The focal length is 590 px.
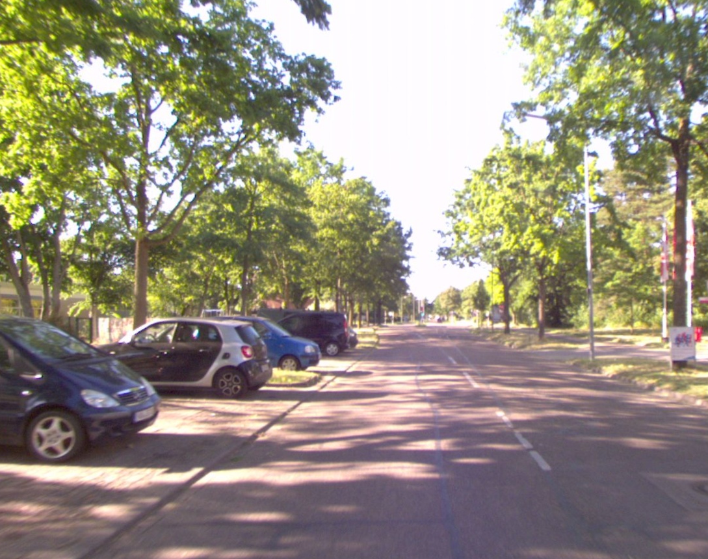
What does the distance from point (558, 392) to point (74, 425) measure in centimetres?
900

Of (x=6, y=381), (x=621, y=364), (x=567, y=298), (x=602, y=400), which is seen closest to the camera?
(x=6, y=381)

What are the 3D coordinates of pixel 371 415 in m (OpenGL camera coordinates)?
(0.36, -2.33, -9.95)

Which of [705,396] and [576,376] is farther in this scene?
[576,376]

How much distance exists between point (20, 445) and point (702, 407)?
35.3ft

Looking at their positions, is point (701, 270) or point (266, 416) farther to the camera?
point (701, 270)

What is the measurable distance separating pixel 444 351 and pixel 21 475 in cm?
1960

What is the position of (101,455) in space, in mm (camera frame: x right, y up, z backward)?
(-2703, -1954, -6694)

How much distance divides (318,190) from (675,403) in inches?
1148

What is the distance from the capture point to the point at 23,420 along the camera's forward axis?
657 centimetres

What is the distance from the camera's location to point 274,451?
25.2ft

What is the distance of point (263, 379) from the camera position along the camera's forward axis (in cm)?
1197

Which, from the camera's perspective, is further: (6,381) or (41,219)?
(41,219)

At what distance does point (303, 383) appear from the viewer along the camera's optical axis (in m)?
14.0

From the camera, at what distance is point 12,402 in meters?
6.60

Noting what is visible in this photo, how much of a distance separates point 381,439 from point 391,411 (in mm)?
2307

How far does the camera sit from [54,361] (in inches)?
288

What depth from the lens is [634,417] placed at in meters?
9.09

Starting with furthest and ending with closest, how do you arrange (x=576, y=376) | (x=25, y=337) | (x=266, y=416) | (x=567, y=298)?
(x=567, y=298)
(x=576, y=376)
(x=266, y=416)
(x=25, y=337)

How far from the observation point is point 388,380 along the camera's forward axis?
50.0 feet

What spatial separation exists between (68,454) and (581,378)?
40.5 feet

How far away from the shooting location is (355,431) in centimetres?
869

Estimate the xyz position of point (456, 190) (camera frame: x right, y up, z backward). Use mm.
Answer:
(8809, 7286, -49052)
